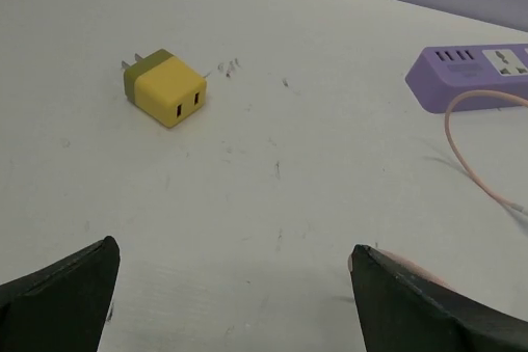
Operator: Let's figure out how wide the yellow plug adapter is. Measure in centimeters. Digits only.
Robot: 5.2
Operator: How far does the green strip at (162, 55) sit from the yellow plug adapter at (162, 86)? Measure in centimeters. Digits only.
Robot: 3.0
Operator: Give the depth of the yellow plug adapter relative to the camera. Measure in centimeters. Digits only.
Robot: 27.7
